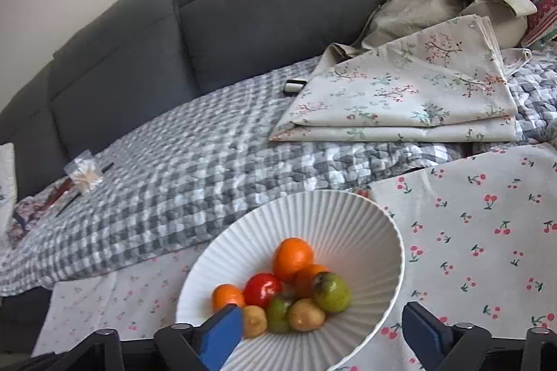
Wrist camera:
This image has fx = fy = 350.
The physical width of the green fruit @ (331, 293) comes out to 1.1 inches.
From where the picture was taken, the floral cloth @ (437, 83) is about 16.4 inches away.
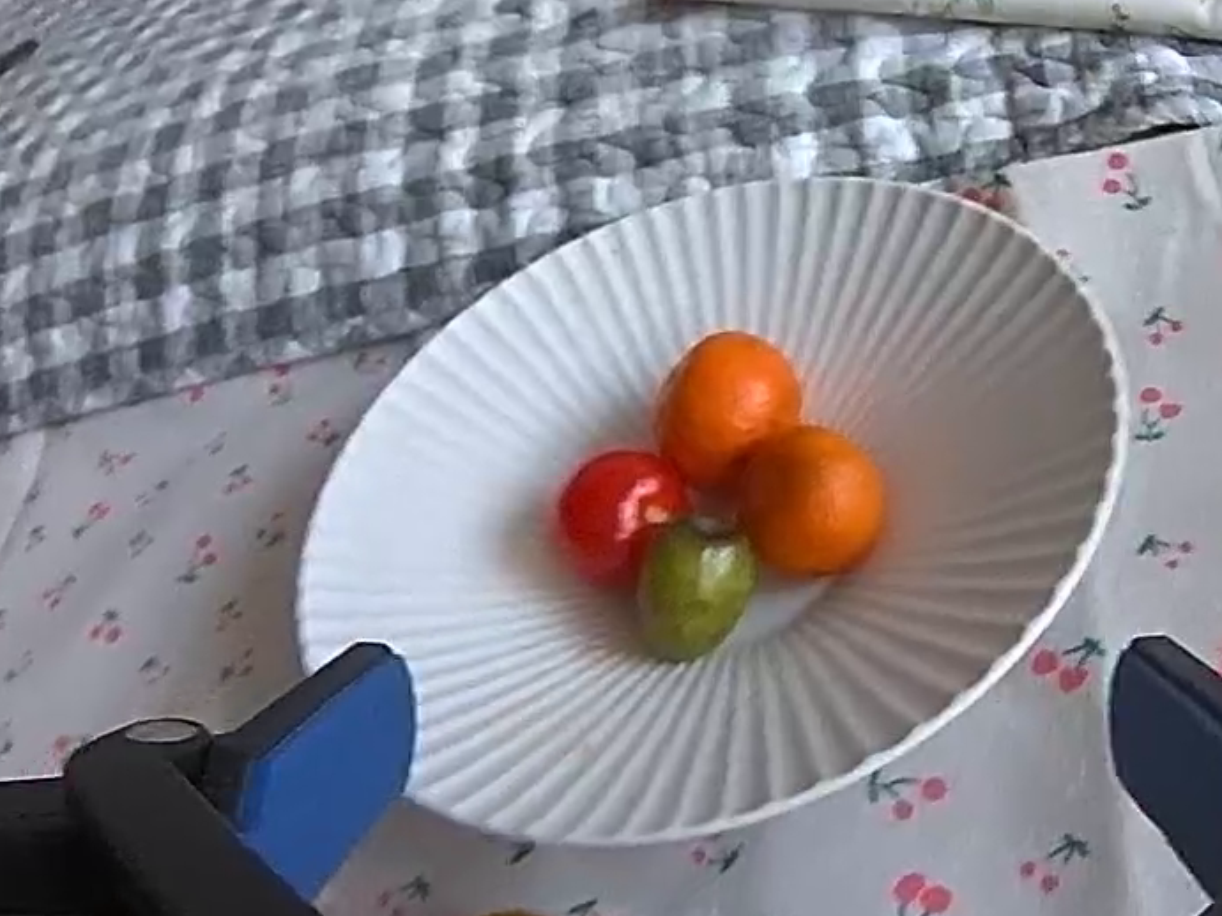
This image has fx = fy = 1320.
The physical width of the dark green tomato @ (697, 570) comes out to 1.0 inches.
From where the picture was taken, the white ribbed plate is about 13.8 inches away.
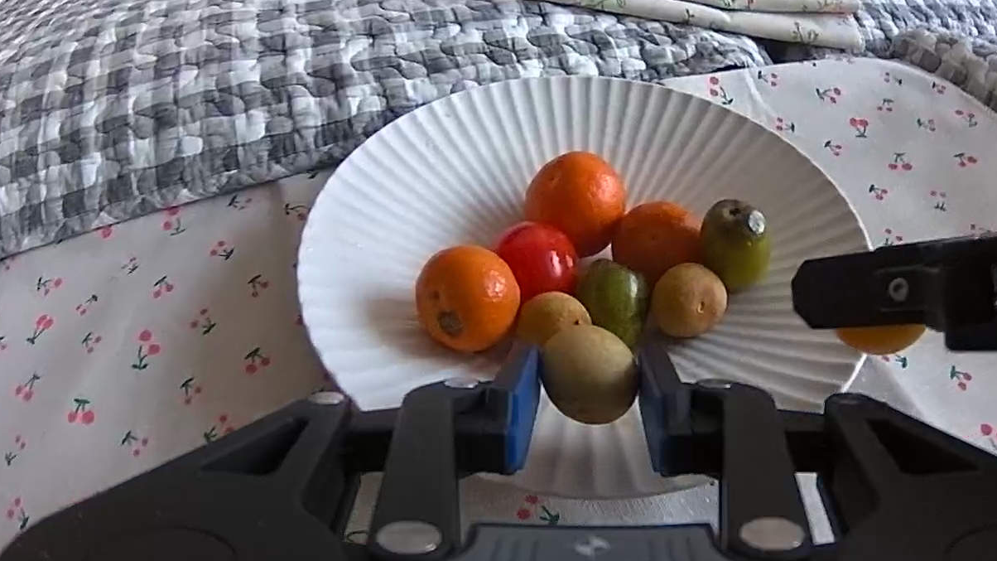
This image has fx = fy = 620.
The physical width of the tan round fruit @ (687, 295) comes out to 1.1 inches.
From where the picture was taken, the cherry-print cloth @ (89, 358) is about 7.7 inches away.
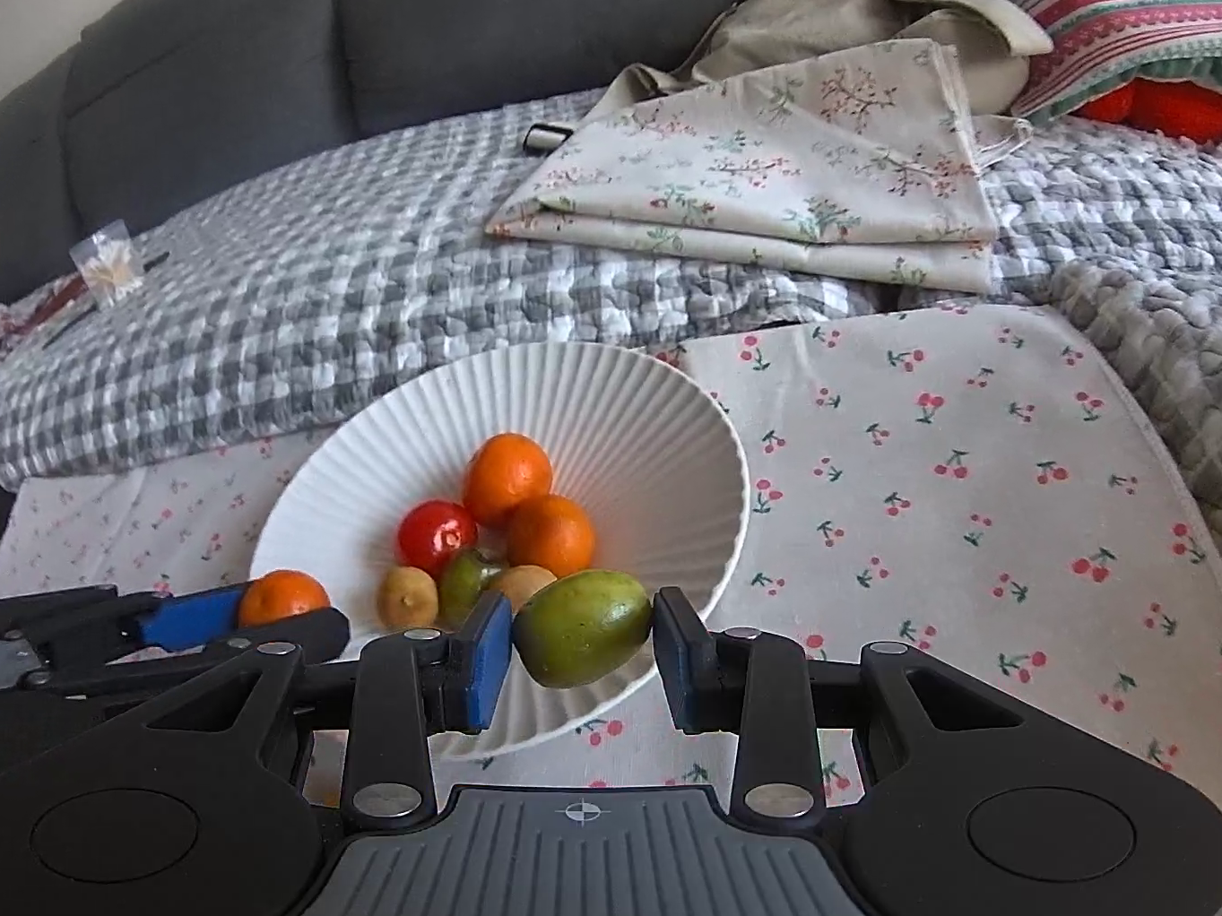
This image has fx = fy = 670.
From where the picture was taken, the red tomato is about 10.7 inches away.
